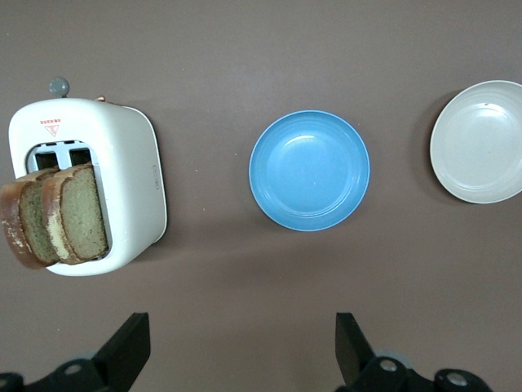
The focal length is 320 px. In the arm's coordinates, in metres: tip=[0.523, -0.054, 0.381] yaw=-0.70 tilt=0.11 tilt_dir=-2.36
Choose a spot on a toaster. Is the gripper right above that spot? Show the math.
Toaster: at (64, 132)
Going straight down, the gripper lands at: (259, 192)
Gap right in the picture ~ -0.226 m
Gap up in the picture ~ 0.102 m
Picture right, in the arm's axes = (cos(yaw), sin(yaw)) = (cos(-0.70), sin(-0.70)) = (0.765, -0.644)
Picture up, in the arm's axes = (-sin(yaw), cos(yaw)) = (0.644, 0.765)
Move = gap right * picture right + gap up * picture up = -0.226 * (0.765, -0.644) + 0.102 * (0.644, 0.765) = (-0.107, 0.224) m
Target = tip + move = (0.523, -0.054) + (-0.107, 0.224) = (0.416, 0.170) m
Length of the move = sqrt((-0.107)**2 + 0.224**2) = 0.248 m
Lined up (within 0.02 m)? 0.248 >= 0.02, so no
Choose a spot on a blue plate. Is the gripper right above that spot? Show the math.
Blue plate: at (308, 173)
Going straight down, the gripper lands at: (259, 192)
Gap right in the picture ~ 0.083 m
Gap up in the picture ~ 0.030 m
Picture right, in the arm's axes = (cos(yaw), sin(yaw)) = (cos(-0.70), sin(-0.70)) = (0.765, -0.644)
Picture up, in the arm's axes = (-sin(yaw), cos(yaw)) = (0.644, 0.765)
Move = gap right * picture right + gap up * picture up = 0.083 * (0.765, -0.644) + 0.030 * (0.644, 0.765) = (0.083, -0.031) m
Target = tip + move = (0.523, -0.054) + (0.083, -0.031) = (0.606, -0.085) m
Length of the move = sqrt(0.083**2 + (-0.031)**2) = 0.089 m
Lined up (within 0.02 m)? 0.089 >= 0.02, so no
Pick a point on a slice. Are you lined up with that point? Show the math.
Slice: at (71, 210)
Going straight down, the gripper lands at: (259, 192)
Gap right in the picture ~ -0.198 m
Gap up in the picture ~ 0.020 m (as if seen from straight overhead; perspective puts the point's pixel below the landing spot)
Picture right, in the arm's axes = (cos(yaw), sin(yaw)) = (cos(-0.70), sin(-0.70)) = (0.765, -0.644)
Picture up, in the arm's axes = (-sin(yaw), cos(yaw)) = (0.644, 0.765)
Move = gap right * picture right + gap up * picture up = -0.198 * (0.765, -0.644) + 0.020 * (0.644, 0.765) = (-0.139, 0.143) m
Target = tip + move = (0.523, -0.054) + (-0.139, 0.143) = (0.384, 0.089) m
Length of the move = sqrt((-0.139)**2 + 0.143**2) = 0.199 m
Lined up (within 0.02 m)? 0.199 >= 0.02, so no
